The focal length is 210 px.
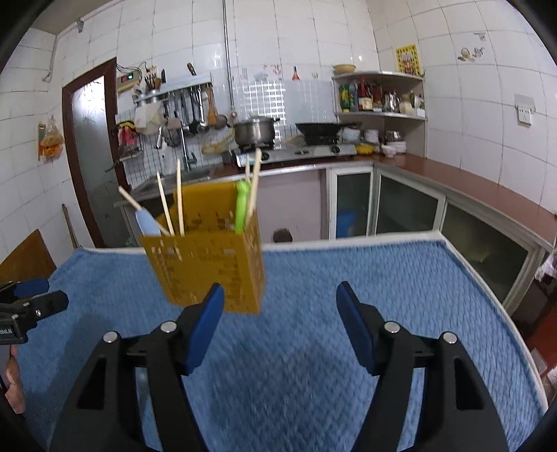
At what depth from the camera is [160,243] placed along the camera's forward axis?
0.798ft

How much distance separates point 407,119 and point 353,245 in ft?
5.194

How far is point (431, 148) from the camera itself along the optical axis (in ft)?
3.996

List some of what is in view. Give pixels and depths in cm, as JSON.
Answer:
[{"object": "pale blue utensil", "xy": [146, 222], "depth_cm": 25.0}]

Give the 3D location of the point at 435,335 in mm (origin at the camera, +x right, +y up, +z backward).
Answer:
(207, -142, -201)

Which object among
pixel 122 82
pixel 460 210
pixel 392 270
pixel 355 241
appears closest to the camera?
pixel 392 270

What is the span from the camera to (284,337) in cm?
24.4

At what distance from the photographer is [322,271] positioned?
1.154 ft

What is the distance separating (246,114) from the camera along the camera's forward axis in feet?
4.649

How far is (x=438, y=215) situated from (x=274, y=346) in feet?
2.985

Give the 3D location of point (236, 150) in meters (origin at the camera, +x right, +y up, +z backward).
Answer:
(-0.277, 0.516, -1.327)

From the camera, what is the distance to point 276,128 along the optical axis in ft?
4.955

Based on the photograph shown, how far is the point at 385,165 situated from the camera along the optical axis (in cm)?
106.3

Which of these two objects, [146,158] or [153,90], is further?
[146,158]

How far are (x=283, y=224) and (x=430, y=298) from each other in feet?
3.495

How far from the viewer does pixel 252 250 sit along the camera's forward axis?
26.2 cm

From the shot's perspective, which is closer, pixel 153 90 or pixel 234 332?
pixel 234 332

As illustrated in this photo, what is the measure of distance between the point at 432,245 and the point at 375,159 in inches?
39.22
